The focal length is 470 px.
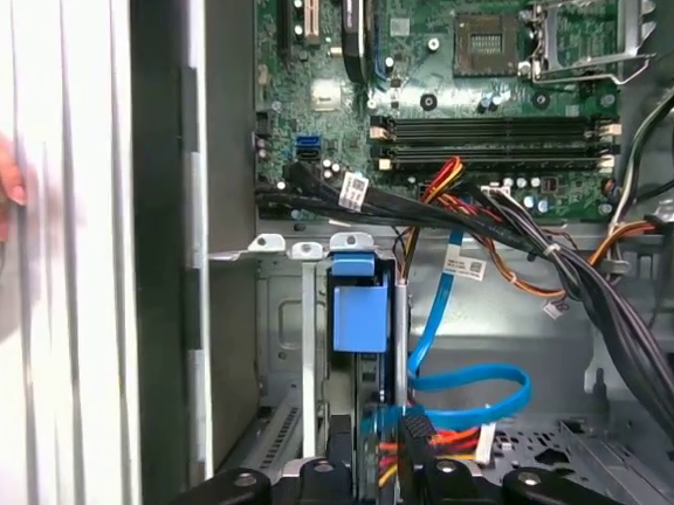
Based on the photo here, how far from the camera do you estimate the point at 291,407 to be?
338mm

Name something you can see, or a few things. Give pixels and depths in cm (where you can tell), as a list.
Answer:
- blue flat disk wire (472, 417)
- case wall (232, 207): 26.4 cm

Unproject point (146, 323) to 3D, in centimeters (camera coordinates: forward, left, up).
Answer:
(17.6, 7.2, -2.7)

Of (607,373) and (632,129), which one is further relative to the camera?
(632,129)

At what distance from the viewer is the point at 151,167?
0.174m

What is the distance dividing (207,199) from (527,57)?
0.244 m

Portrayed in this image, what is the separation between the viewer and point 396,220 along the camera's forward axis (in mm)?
258

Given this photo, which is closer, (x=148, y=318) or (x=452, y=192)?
(x=148, y=318)

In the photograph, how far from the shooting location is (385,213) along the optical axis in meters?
0.252

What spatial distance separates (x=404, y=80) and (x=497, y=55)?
64mm

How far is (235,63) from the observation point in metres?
0.275

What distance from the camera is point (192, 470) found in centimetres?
18.1

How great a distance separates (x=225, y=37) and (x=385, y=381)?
7.91 inches

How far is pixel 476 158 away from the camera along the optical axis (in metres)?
0.301

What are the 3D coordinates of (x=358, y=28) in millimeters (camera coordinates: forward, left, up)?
(251, -12, 121)

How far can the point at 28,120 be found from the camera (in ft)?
1.200

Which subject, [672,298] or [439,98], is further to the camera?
[439,98]

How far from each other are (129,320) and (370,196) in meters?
0.223
